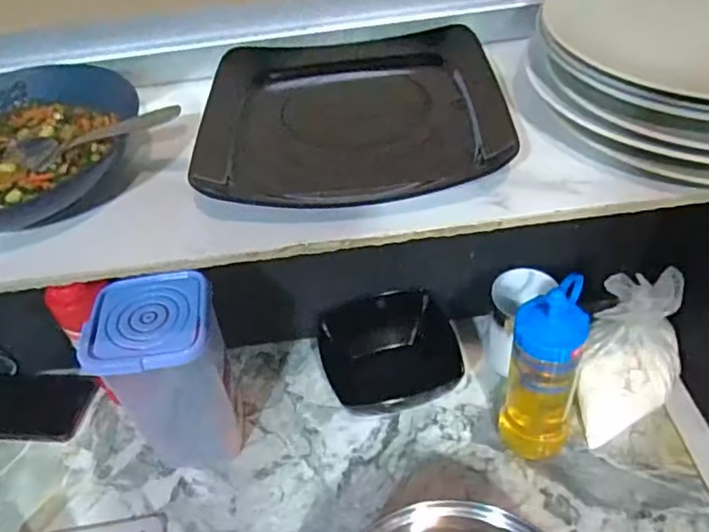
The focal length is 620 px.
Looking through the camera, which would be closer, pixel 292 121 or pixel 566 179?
pixel 566 179

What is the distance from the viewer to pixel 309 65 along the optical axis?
1.778 ft

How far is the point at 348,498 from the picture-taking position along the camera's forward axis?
0.611 metres

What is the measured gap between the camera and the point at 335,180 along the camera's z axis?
1.458 feet

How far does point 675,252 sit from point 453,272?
0.230 m

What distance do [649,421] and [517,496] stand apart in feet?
0.530

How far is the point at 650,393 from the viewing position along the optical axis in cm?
60.6

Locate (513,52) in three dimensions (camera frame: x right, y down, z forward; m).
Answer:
(0.136, -0.182, 0.531)

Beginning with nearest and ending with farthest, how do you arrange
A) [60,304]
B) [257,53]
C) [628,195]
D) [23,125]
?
[628,195] → [23,125] → [257,53] → [60,304]

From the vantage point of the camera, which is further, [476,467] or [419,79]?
[476,467]

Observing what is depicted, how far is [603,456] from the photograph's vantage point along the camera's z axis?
614mm

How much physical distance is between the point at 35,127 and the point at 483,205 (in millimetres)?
348

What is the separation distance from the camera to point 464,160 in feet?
1.414

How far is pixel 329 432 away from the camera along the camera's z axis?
66.3 centimetres

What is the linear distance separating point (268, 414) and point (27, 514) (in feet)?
0.845

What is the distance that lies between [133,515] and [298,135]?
41.1 centimetres

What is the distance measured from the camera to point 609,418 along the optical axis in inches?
24.19

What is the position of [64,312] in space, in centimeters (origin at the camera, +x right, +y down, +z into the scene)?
(-28.2, 4.5, 60.8)

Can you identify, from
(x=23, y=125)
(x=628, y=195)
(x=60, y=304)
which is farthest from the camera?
(x=60, y=304)

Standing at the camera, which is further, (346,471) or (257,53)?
(346,471)

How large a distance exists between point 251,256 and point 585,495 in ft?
1.327

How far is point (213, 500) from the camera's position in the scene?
62.2 cm

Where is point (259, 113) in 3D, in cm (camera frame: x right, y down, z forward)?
(-7.6, -12.2, 50.0)
